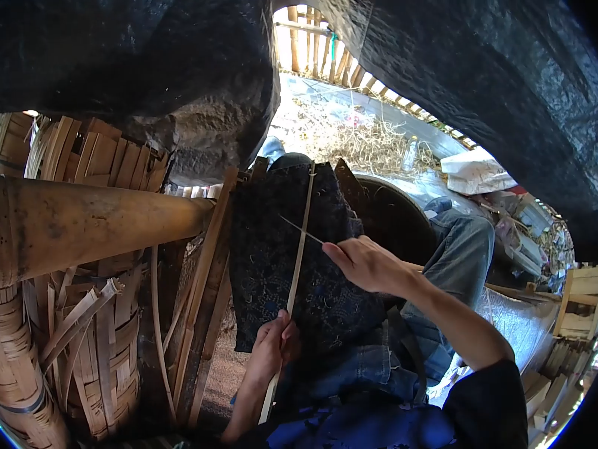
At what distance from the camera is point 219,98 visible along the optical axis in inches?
19.02

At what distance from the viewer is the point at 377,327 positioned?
378 millimetres

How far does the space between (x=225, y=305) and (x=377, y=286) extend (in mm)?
328

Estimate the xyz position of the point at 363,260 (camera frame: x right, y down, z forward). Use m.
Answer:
(0.092, 0.052, 0.314)

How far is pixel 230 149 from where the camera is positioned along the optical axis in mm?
647

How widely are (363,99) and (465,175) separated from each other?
653 mm

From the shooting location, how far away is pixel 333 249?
1.109ft

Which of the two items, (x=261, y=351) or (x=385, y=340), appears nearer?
(x=261, y=351)

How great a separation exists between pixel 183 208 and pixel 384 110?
3.341 feet

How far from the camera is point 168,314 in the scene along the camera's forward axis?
491 mm

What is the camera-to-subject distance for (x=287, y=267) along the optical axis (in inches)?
13.84

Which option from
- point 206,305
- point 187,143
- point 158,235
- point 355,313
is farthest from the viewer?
point 187,143

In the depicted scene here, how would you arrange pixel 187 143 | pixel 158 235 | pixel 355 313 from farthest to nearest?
pixel 187 143 → pixel 355 313 → pixel 158 235

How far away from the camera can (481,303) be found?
0.469m

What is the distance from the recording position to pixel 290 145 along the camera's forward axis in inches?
39.50

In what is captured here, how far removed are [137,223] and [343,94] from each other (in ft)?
3.477

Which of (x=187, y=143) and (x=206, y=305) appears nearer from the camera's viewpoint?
(x=206, y=305)

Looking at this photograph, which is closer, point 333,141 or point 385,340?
point 385,340

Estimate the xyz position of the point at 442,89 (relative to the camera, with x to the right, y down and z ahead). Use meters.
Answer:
(0.375, -0.334, 0.424)

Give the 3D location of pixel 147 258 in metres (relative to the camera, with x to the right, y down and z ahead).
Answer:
(-0.341, 0.082, 0.434)

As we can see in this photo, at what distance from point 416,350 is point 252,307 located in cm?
30.2

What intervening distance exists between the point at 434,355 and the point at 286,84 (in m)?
1.181

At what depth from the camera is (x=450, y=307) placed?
10.03 inches
